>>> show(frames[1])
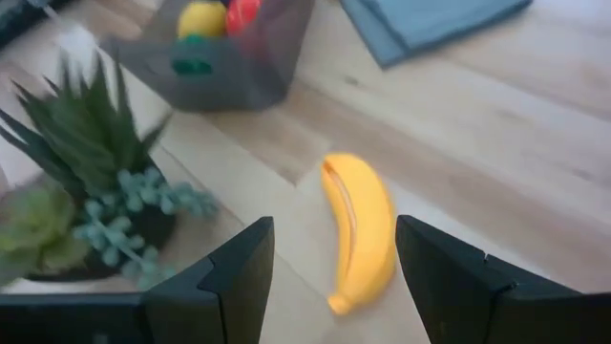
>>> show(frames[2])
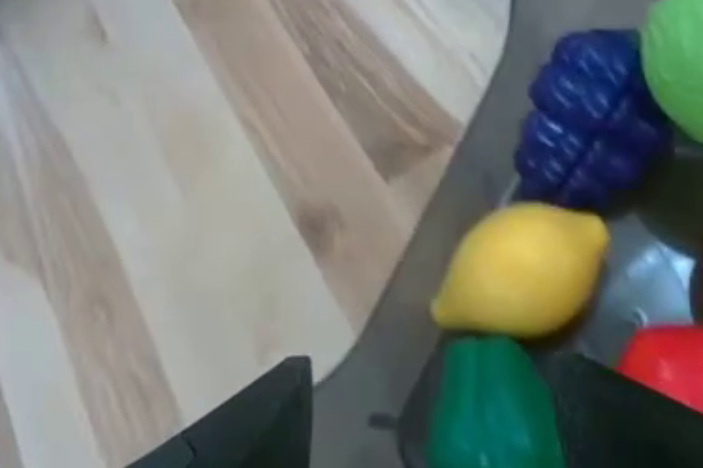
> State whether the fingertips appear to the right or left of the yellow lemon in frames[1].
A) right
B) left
A)
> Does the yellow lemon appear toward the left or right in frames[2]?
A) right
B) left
A)
